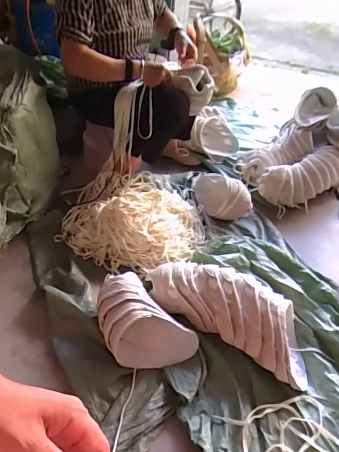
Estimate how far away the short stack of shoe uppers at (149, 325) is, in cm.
89.6
